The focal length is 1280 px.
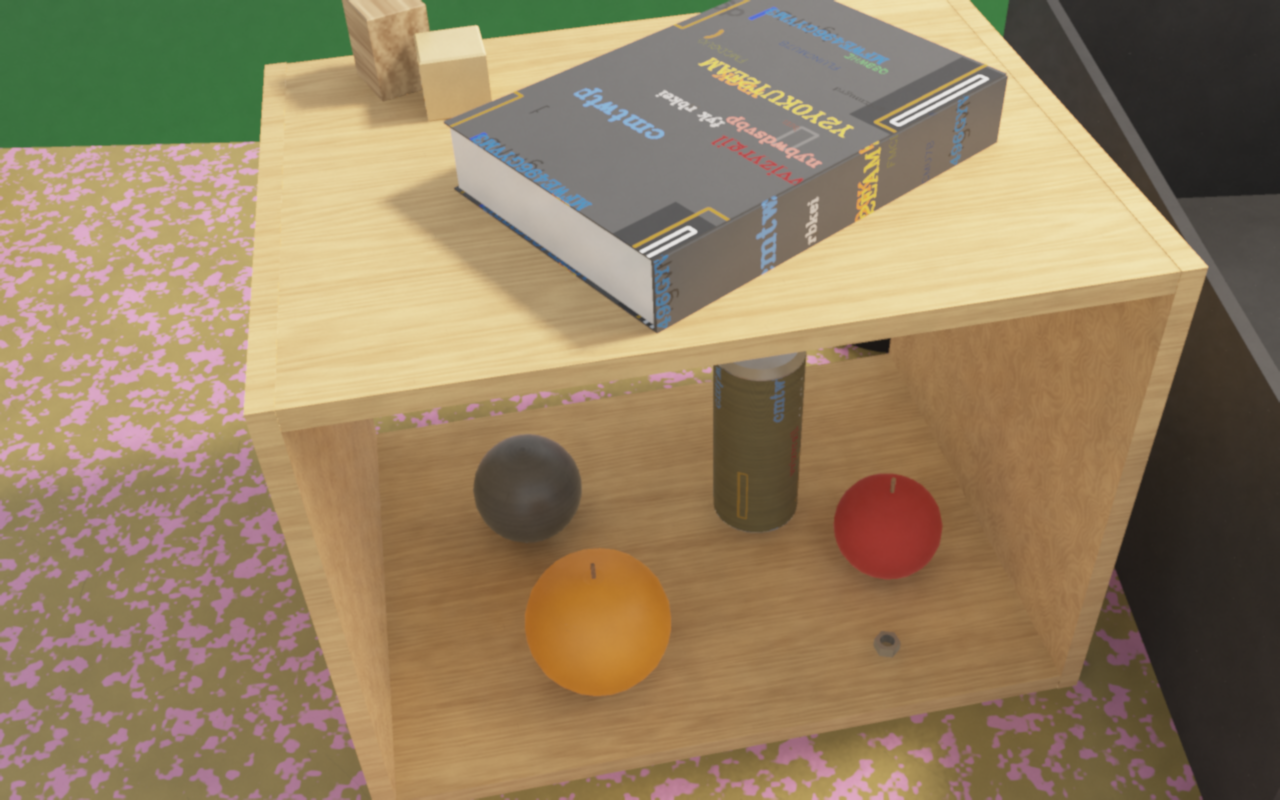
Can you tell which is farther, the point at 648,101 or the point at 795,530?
the point at 795,530

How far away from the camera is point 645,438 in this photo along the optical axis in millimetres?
866

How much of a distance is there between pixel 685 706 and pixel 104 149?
83.4cm

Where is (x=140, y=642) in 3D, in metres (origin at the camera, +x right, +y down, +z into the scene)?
(-0.300, 0.145, 0.768)

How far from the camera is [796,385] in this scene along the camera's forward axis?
2.375 ft

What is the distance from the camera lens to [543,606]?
2.233ft

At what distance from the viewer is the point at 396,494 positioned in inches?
32.92

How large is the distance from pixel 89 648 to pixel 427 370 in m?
0.398

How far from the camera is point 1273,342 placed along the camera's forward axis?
927 millimetres

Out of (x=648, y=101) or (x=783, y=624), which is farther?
(x=783, y=624)

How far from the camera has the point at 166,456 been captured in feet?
2.916

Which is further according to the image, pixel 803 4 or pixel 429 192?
pixel 803 4

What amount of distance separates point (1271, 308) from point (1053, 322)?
1.323 ft

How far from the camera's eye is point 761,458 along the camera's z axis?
0.750m

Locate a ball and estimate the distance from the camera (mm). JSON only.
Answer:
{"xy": [527, 488], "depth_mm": 756}

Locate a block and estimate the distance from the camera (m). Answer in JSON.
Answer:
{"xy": [452, 71], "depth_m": 0.627}

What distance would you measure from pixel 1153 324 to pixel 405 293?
32.1cm

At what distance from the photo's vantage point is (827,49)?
0.608 m

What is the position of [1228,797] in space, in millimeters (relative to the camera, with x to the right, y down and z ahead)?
(291, 197, 633)
